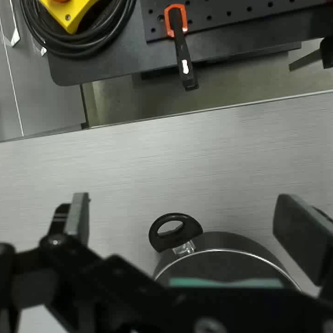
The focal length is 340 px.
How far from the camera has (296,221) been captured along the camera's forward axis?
15.2 centimetres

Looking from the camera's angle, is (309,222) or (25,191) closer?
(309,222)

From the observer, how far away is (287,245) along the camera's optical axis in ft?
0.523

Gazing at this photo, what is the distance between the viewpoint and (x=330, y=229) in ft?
0.451

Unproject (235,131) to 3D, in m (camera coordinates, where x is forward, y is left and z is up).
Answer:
(0.603, -0.116, 0.060)

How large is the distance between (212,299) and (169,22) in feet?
1.514

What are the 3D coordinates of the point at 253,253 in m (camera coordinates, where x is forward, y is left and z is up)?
(0.523, -0.125, -0.128)

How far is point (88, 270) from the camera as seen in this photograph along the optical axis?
0.302 feet

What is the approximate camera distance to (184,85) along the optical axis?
50.2 cm

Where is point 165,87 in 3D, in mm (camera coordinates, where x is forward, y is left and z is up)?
(1559, 10, 359)

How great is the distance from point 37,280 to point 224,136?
527 millimetres

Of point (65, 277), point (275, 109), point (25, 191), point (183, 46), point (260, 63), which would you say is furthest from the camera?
point (260, 63)

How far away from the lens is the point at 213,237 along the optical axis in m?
0.563

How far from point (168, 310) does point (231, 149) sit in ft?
1.791

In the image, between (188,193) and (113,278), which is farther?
(188,193)

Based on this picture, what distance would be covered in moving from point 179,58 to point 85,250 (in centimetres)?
40.5

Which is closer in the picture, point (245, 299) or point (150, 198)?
point (245, 299)

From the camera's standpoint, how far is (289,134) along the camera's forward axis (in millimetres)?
597

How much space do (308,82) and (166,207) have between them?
1.098 meters

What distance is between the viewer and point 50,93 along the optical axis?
3.294ft

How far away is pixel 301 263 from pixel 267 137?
47.4 cm

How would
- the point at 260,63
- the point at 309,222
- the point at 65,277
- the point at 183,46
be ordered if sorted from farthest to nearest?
1. the point at 260,63
2. the point at 183,46
3. the point at 309,222
4. the point at 65,277

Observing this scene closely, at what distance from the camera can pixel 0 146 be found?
0.650 metres
